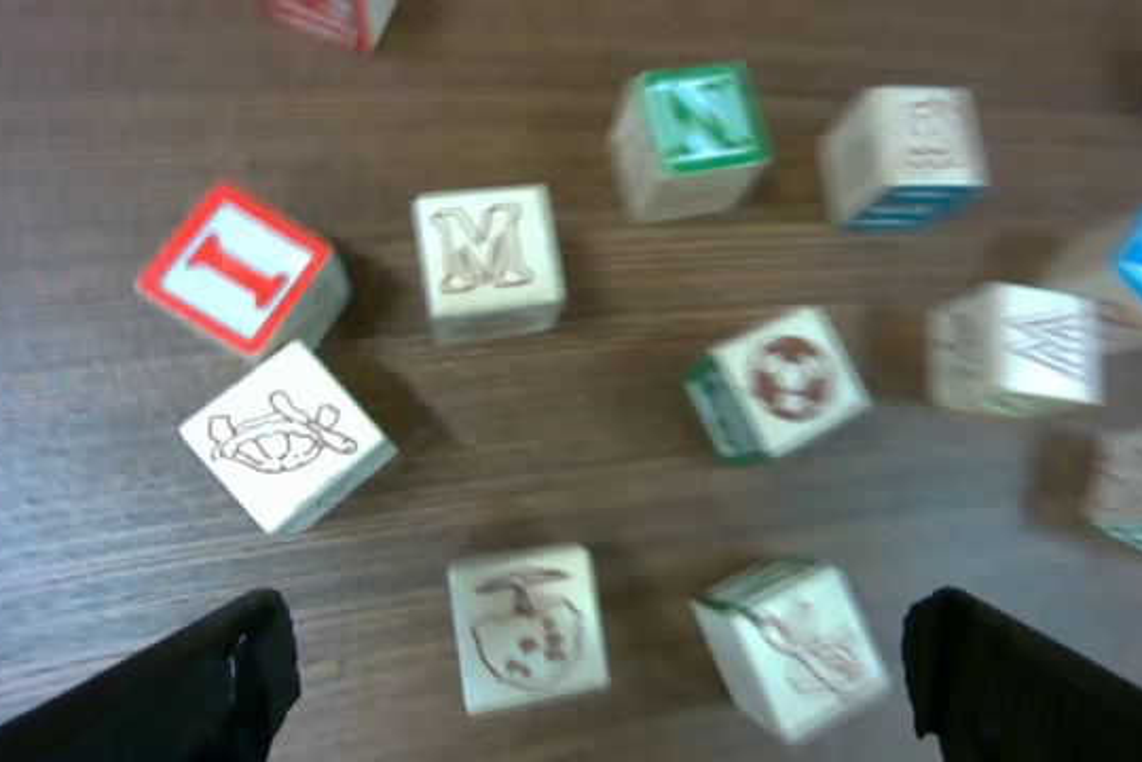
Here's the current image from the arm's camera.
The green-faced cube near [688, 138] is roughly 0.04 m across.
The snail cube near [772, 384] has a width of 0.04 m.
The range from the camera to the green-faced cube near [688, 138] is 0.18 m.
